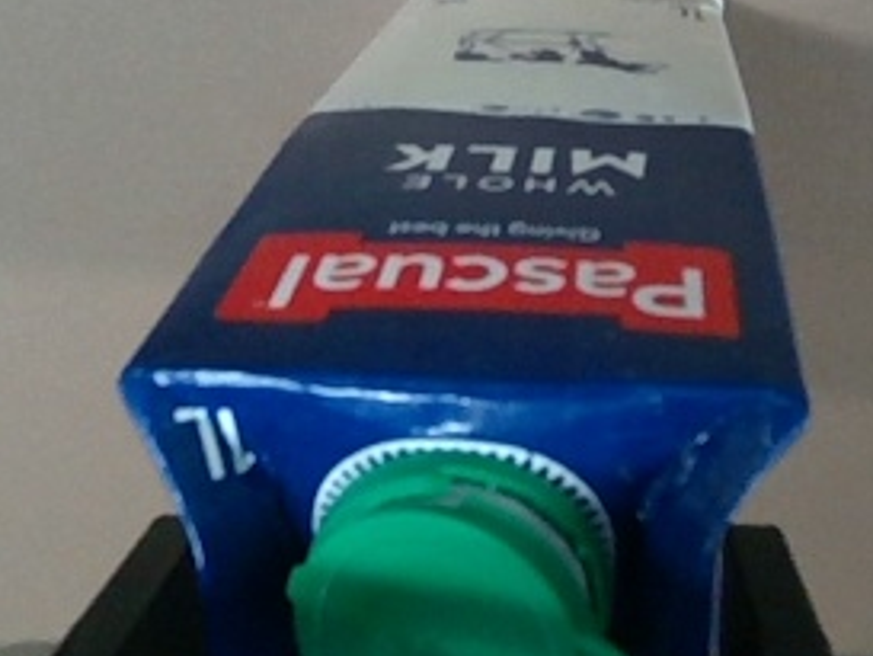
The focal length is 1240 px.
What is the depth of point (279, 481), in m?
0.126
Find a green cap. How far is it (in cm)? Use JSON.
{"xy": [452, 587], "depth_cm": 11.6}
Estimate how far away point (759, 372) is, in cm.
12.5
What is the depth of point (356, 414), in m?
0.123
